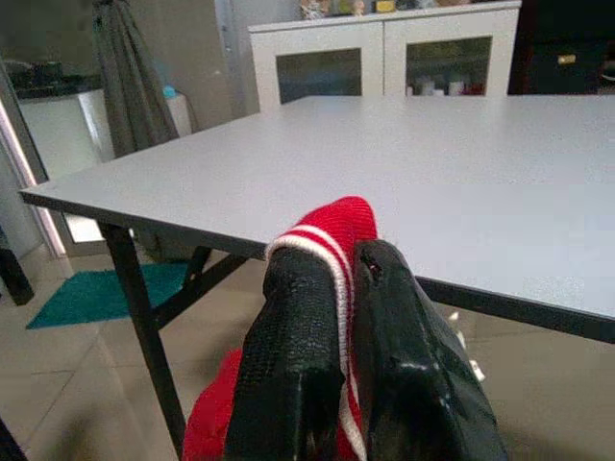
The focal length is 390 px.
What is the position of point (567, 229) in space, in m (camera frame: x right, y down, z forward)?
(0.204, -0.002, 0.306)

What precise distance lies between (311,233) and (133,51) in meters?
1.57

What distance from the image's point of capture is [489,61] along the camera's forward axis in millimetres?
1172

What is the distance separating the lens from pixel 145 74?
1.40m

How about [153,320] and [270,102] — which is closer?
[153,320]

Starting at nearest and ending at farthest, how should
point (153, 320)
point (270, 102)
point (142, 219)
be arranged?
point (142, 219) → point (153, 320) → point (270, 102)

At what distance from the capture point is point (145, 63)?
1387mm

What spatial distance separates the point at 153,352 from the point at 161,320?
57mm

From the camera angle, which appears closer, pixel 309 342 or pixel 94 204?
pixel 309 342

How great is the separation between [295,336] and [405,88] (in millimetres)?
1264

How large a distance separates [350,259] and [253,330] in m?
0.03

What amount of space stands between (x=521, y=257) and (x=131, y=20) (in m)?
1.53

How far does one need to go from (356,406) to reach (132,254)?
0.57 metres

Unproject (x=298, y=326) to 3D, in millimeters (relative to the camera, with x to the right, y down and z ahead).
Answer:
(-2, 15, 62)

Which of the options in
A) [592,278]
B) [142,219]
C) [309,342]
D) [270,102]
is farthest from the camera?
[270,102]

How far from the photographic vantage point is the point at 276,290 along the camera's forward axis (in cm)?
7.2

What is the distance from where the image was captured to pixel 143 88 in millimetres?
1411

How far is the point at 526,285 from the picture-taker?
253 millimetres

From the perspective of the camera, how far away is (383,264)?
0.08 meters

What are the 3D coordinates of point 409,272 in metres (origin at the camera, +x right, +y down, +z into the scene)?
(0.020, 0.009, 0.080)

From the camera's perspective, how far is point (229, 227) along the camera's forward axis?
0.37 meters

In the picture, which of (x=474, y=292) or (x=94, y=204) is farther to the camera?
(x=94, y=204)

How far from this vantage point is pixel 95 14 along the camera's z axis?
52.56 inches
